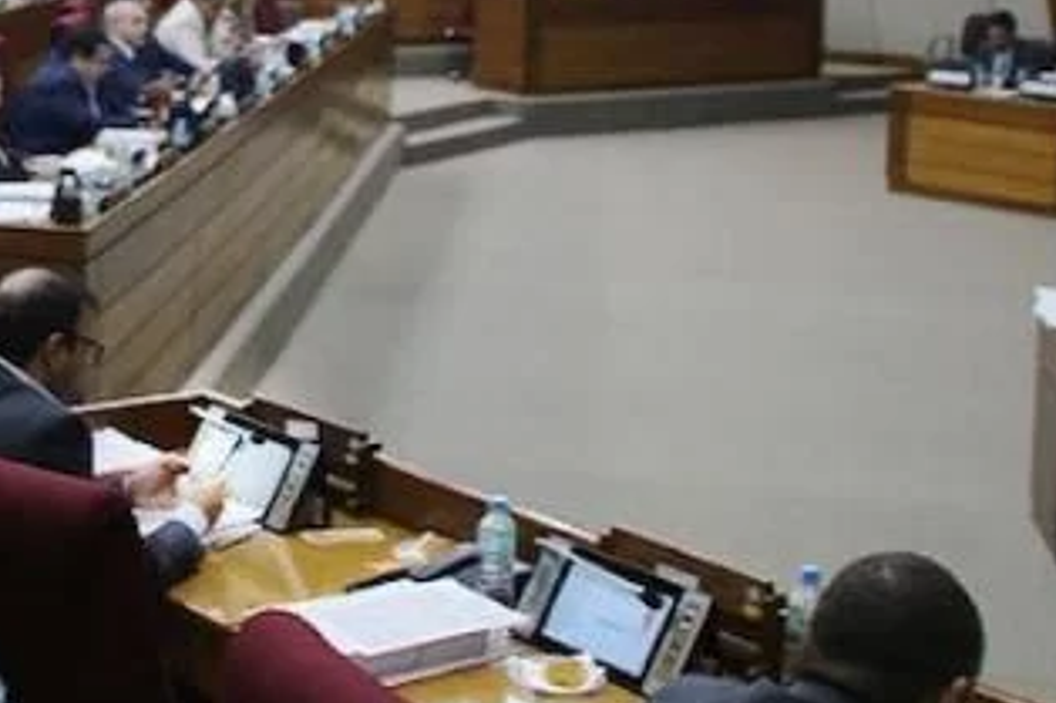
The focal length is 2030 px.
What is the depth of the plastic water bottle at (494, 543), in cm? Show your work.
Edges: (496, 496), (500, 602)
True span ≈ 16.7 cm
Span in the image = √((500 − 496)² + (602 − 496)²) = 106 px
Distance = focal length × true span ÷ span in the image = 2030 × 16.7 ÷ 106 = 319.8 cm
